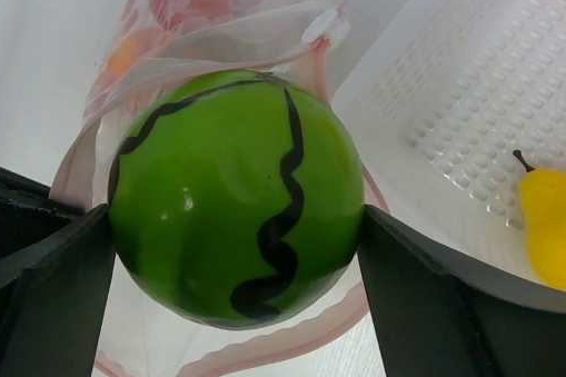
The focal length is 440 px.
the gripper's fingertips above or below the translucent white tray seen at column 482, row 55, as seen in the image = Below.
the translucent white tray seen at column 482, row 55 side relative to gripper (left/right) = Right.
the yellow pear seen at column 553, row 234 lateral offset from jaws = Right 187 mm.
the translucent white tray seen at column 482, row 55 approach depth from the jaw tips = 188 mm.
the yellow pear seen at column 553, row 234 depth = 255 mm.
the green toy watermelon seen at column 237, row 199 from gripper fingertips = 42 mm.
